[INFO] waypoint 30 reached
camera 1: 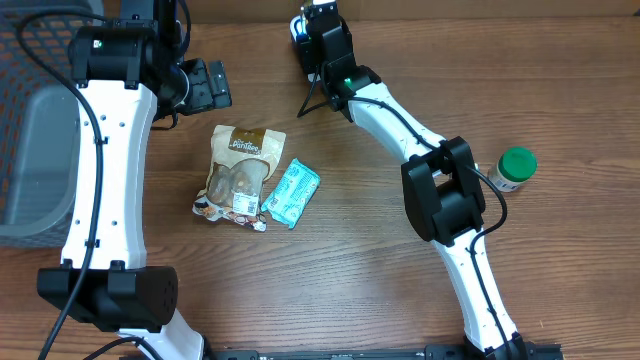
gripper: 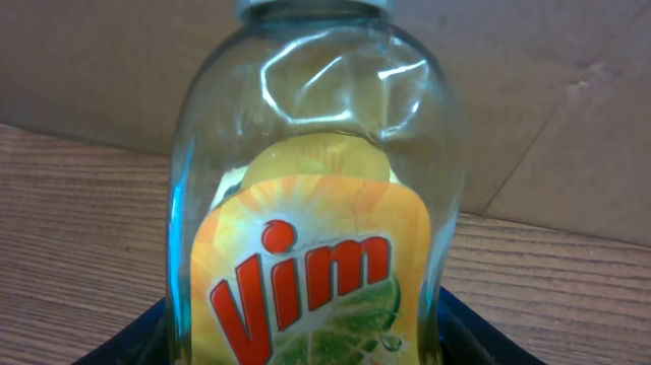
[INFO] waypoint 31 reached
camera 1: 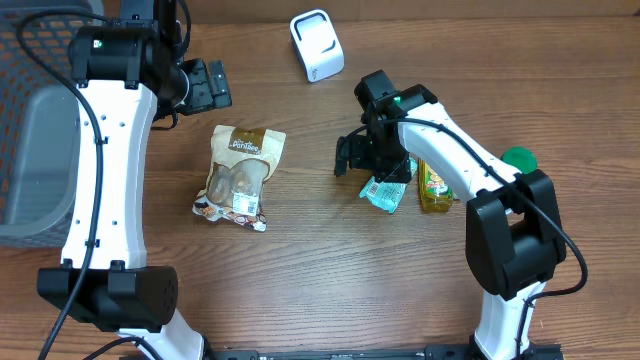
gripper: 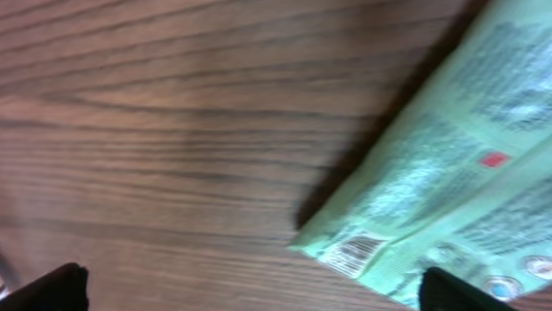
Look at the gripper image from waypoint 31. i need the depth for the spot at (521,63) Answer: 93 mm.
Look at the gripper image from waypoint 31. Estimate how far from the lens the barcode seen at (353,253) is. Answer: 137 mm.
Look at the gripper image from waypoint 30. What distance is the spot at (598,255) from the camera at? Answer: 222 mm.
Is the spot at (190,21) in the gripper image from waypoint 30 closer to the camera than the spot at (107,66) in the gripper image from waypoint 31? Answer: No.
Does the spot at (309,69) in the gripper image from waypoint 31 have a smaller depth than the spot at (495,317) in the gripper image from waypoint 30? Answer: Yes.
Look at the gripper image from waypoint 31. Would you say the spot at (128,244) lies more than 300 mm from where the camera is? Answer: No.
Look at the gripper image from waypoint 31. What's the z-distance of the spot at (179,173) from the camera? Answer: 151 mm.
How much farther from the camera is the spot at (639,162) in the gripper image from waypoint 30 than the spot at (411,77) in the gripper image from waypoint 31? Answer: 64 mm.
